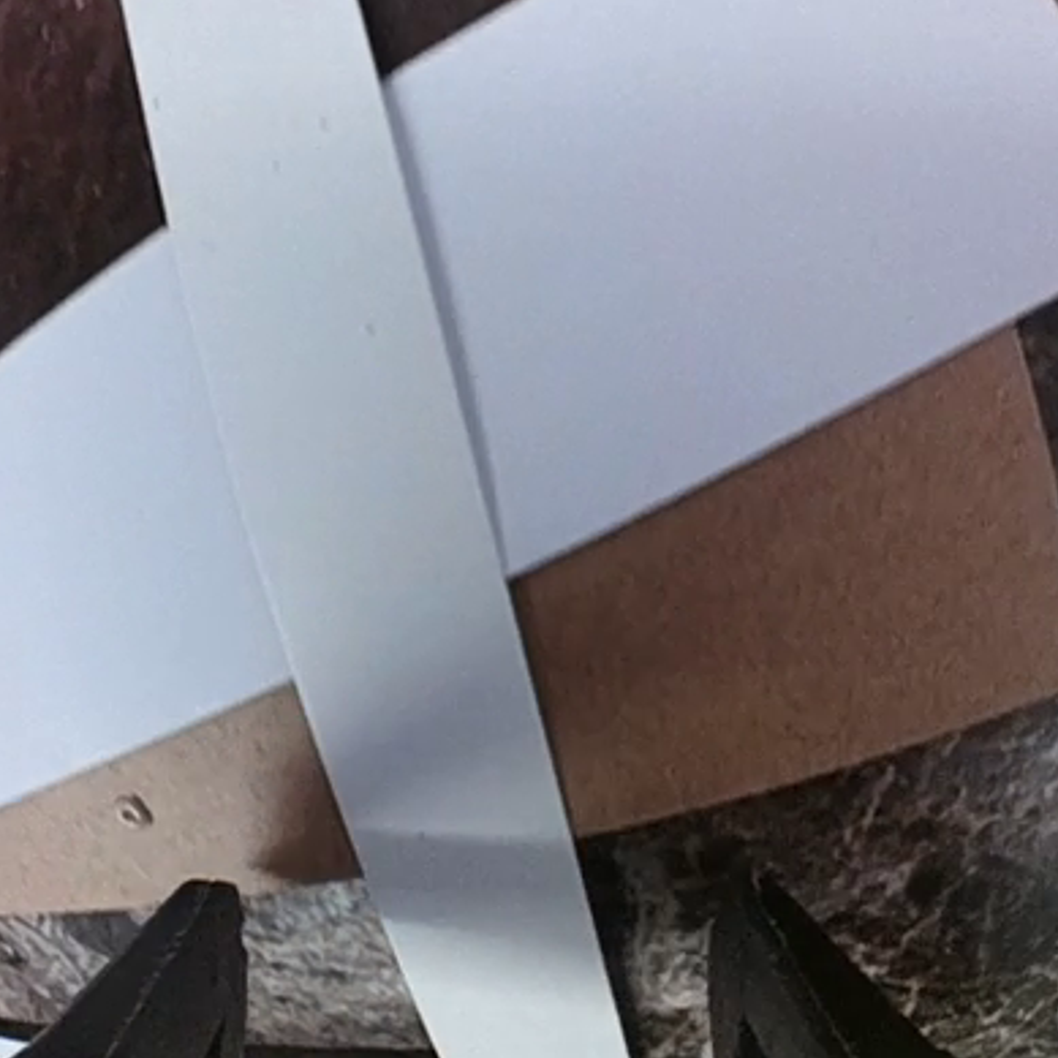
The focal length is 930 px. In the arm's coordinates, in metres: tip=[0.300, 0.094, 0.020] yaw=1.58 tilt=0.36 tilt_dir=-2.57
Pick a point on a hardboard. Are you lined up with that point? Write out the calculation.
Hardboard: pixel (860, 596)
Spot straight below the gripper: (488, 900)
Offset right in the image ≈ 0.036 m
Offset up in the image ≈ 0.039 m
Image right, in the arm's axes = (cos(yaw), sin(yaw)) = (cos(1.58), sin(1.58)) = (-0.009, 1.000)
Image up, in the arm's axes = (-sin(yaw), cos(yaw)) = (-1.000, -0.009)
Move = offset right · image right + offset up · image up = 0.036 · (-0.009, 1.000) + 0.039 · (-1.000, -0.009) = (-0.039, 0.036) m
Goal = tip + move = (0.300, 0.094) + (-0.039, 0.036) = (0.261, 0.130) m
Distance to move = √((-0.039)² + 0.036²) = 0.053 m
Lined up (within 0.02 m)? 0.053 ≥ 0.02, so no
